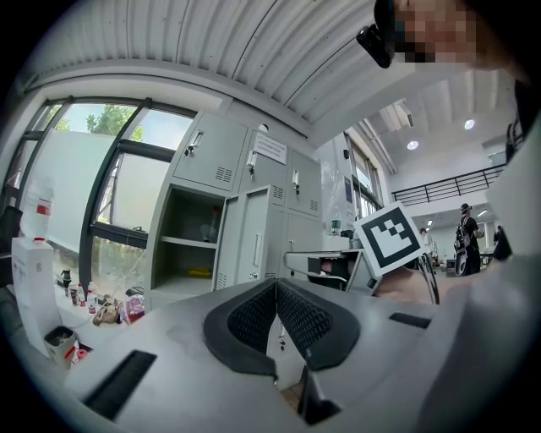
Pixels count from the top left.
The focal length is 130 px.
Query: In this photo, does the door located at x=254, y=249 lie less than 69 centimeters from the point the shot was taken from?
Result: yes
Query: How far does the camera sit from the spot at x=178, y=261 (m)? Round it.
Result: 0.69 meters
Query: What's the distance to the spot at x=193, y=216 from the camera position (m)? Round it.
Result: 0.74 meters
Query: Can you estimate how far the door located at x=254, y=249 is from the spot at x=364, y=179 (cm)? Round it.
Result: 447 centimeters
